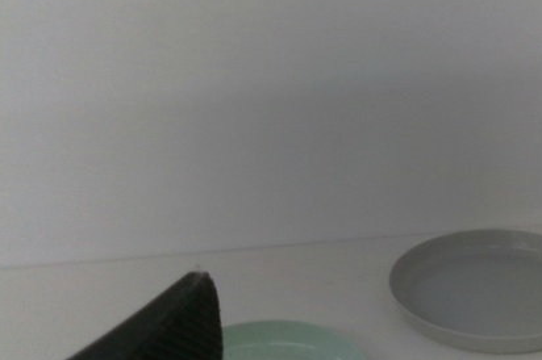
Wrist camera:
Query: How far does the grey bowl at pixel column 493, row 288 sit to either side of the jaws in inches? Use a full sentence.
Result: Lining my fingers up with the grey bowl at pixel column 493, row 288 takes a sideways move of 4 inches to the right.
Query: How far does the hand have to reach forward to get level with the grey bowl at pixel column 493, row 288 in inches? Use a full sentence.
Result: The approach-axis offset between the TCP and the grey bowl at pixel column 493, row 288 is 15 inches.
Query: How much reach is still needed along the approach axis to get level with the mint green bowl at pixel column 292, row 358 in inches? Use a full sentence.
Result: The forward distance from the fingertips along the gripper's pointing direction to the mint green bowl at pixel column 292, row 358 is 11 inches.
Query: Estimate the sideways and vertical offset of the mint green bowl at pixel column 292, row 358 from the gripper's line of sight. Report lengths in inches. Use a full sentence.
Result: To center the mint green bowl at pixel column 292, row 358 on the tool axis, the gripper moves 3 inches to the left and 9 inches down.
